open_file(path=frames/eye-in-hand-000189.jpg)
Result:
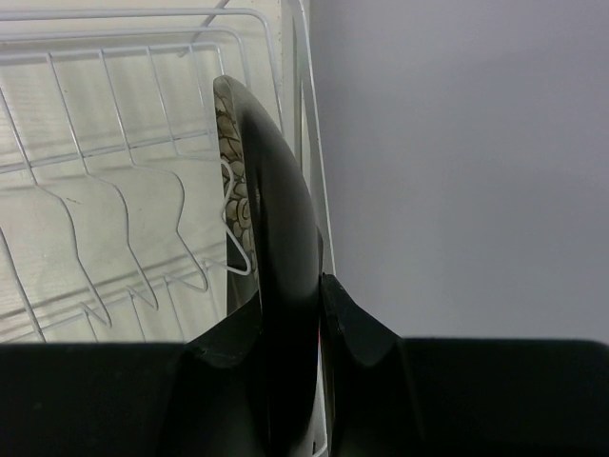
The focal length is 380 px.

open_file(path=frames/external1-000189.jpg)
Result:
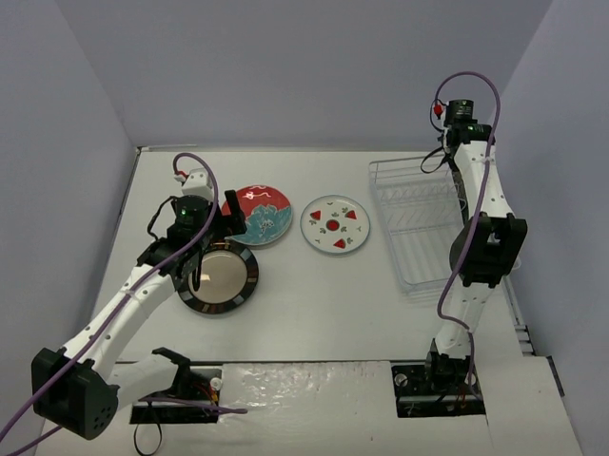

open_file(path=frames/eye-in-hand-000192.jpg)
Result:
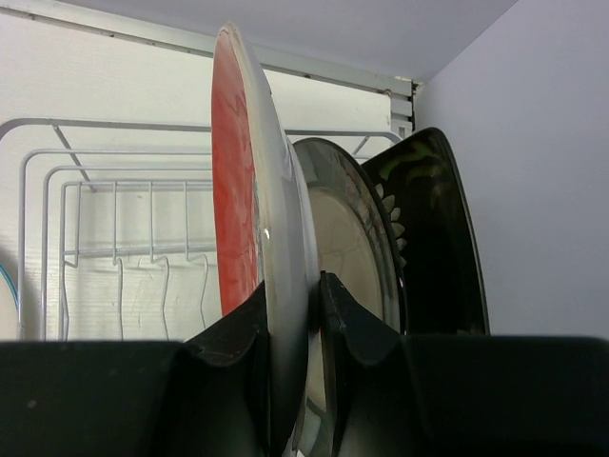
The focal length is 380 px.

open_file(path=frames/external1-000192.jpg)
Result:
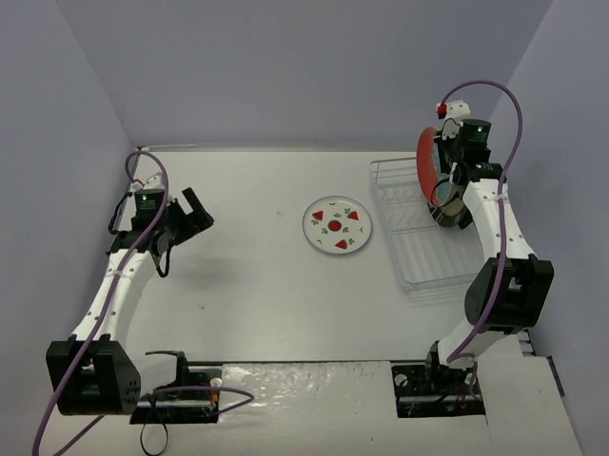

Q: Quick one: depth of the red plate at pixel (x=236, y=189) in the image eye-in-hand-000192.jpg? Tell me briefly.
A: Maybe 21.8 cm.
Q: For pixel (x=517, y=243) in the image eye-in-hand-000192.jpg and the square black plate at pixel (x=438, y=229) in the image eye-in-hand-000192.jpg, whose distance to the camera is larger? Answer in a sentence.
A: It would be pixel (x=517, y=243) in the image eye-in-hand-000192.jpg.
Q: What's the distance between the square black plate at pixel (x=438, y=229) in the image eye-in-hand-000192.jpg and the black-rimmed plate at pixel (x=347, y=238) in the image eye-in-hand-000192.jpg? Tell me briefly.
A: Straight line: 5.8 cm.
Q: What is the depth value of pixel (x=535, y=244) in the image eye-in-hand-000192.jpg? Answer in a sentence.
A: The camera is 33.4 cm from pixel (x=535, y=244) in the image eye-in-hand-000192.jpg.
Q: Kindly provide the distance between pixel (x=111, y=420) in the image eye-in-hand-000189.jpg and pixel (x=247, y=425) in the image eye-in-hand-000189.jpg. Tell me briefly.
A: Around 3.7 cm.
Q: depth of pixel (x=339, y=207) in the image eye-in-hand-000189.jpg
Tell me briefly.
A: Maybe 40.3 cm.
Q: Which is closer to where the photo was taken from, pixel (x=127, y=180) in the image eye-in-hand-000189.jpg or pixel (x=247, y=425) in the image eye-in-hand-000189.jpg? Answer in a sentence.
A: Pixel (x=247, y=425) in the image eye-in-hand-000189.jpg is in front.
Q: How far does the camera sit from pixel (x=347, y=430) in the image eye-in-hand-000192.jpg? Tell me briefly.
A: Roughly 6.4 cm from the viewpoint.
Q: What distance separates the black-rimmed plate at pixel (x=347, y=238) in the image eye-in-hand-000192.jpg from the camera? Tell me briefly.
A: Maybe 23.2 cm.
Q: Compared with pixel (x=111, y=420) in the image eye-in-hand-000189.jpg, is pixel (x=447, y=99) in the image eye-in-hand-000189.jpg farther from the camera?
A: yes
